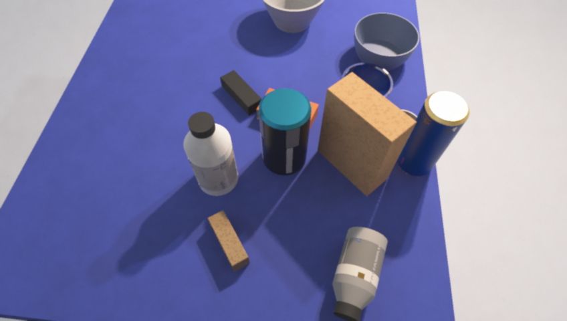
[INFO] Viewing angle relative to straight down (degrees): 31°
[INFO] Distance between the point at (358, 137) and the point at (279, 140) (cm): 9.8 centimetres
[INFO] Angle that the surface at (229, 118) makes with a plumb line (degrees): 90°
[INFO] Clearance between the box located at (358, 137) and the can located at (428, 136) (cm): 2.7 centimetres
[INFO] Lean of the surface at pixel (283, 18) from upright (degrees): 22°
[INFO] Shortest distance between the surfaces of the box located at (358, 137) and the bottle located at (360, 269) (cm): 6.8 centimetres
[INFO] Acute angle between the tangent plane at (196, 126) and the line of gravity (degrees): 90°
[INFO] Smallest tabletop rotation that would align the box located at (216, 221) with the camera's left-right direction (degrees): 60°
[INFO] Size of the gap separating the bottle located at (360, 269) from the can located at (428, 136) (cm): 12.3 centimetres
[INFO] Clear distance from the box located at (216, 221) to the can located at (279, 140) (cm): 9.4 centimetres
